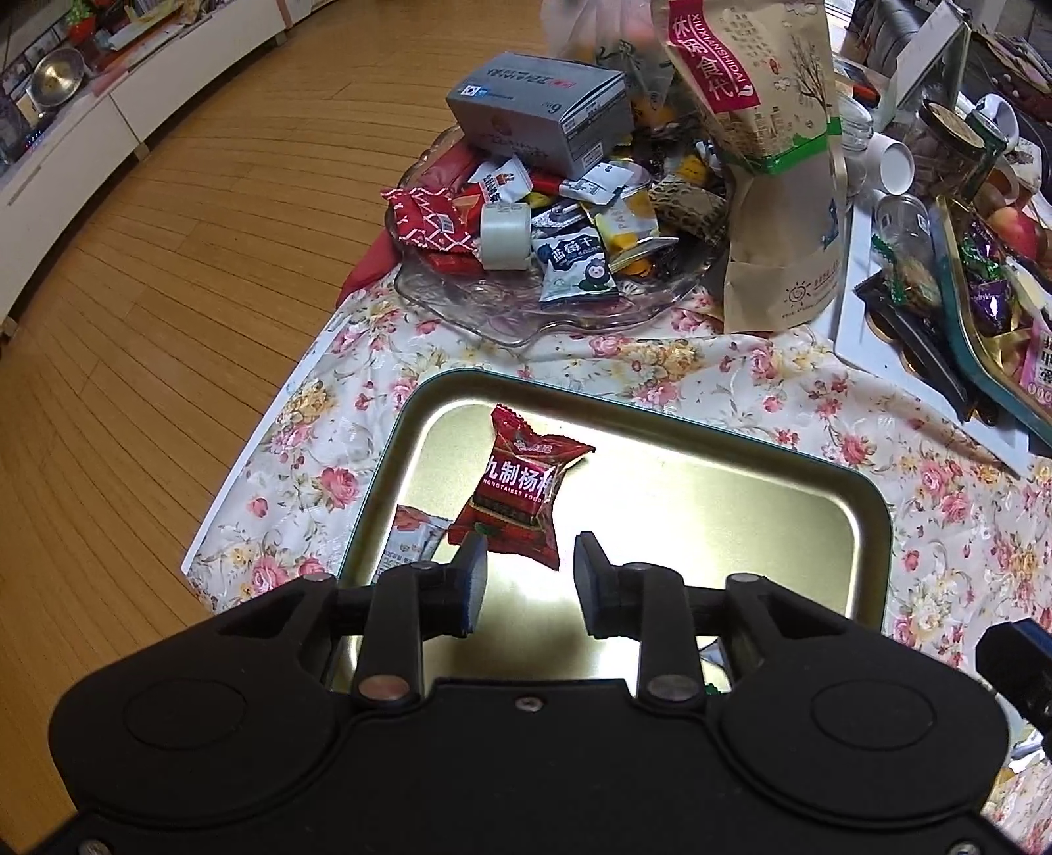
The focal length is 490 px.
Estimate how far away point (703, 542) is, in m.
0.267
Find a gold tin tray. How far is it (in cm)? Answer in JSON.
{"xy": [707, 503], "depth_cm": 27.5}
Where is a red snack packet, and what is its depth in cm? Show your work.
Position in the image: (509, 506)
Edge pixels: (501, 553), (545, 435)
Apparent size = sqrt((545 - 501)^2 + (553 - 435)^2) = 126 px
Actual size: about 6.9 cm
Distance from the camera = focal length * actual size / apparent size = 490 * 6.9 / 126 = 26.8 cm
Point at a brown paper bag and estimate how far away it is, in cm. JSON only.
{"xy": [754, 64], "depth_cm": 19.2}
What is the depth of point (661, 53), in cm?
25.9
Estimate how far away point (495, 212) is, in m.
0.295
